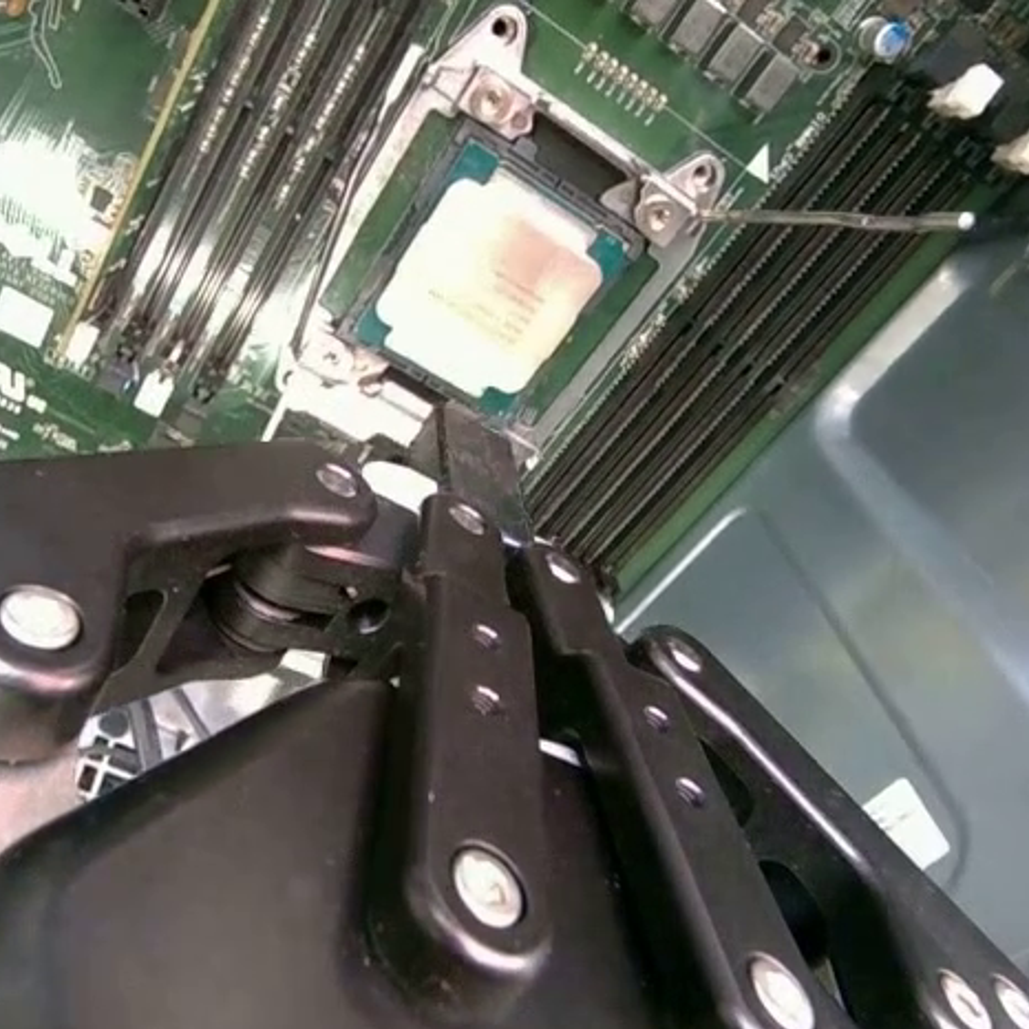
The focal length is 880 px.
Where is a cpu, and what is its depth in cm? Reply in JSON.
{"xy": [502, 270], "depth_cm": 20.3}
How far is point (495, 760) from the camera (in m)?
0.075
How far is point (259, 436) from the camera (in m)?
0.238
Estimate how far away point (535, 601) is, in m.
0.118
